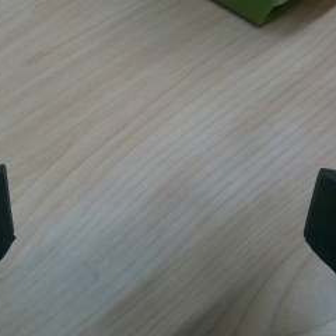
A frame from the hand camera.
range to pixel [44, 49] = 9 inches
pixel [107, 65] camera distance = 8 inches
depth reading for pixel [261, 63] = 7 inches
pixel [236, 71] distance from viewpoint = 7 inches
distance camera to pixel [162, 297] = 5 inches
